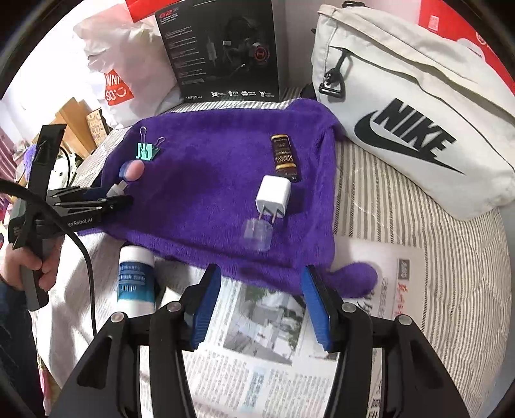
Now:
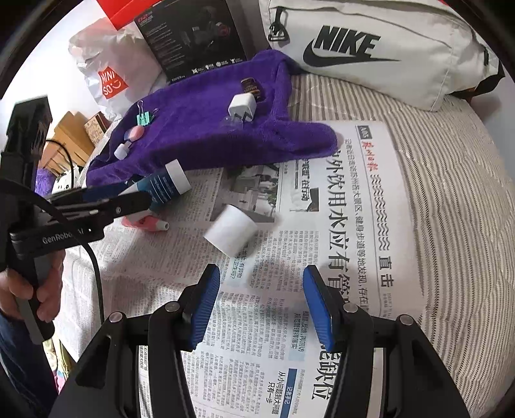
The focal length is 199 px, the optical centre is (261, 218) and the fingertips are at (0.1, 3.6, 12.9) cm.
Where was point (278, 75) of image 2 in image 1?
[325, 155]
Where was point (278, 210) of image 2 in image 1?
[298, 353]
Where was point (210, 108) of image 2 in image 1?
[228, 168]
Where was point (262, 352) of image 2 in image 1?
out of view
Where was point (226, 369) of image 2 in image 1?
out of view
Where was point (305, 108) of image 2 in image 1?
[346, 207]
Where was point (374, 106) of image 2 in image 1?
[417, 217]
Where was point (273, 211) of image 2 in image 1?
[292, 354]
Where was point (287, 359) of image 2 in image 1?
out of view
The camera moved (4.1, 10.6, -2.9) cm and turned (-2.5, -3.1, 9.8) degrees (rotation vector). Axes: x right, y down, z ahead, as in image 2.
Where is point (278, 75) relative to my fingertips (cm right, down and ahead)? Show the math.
Same point in image 1: (325, 155)
Lens distortion: too large to triangulate
Depth by eye ≈ 21.5 cm
Right of the camera ≈ 2.3 cm
Down from the camera ≈ -19.2 cm
Offset = (right, down, depth) - fingertips = (2.3, -19.2, 21.5) - (0.1, 3.6, 12.9) = (2.2, -22.8, 8.6) cm
Between the fingers? no
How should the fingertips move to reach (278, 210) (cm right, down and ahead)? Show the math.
Same point in image 1: (298, 353)
Lens distortion: too large to triangulate
Depth by eye ≈ 16.6 cm
Right of the camera = (x - centre x) · depth / focal length = (278 - 261) · 16.6 / 199 = 1.4 cm
Down from the camera = (y - centre y) · depth / focal length = (210 - 218) · 16.6 / 199 = -0.7 cm
Offset = (right, down, depth) - fingertips = (1.4, -0.7, 16.6) - (0.1, 3.6, 12.9) = (1.3, -4.3, 3.7) cm
Between the fingers? no
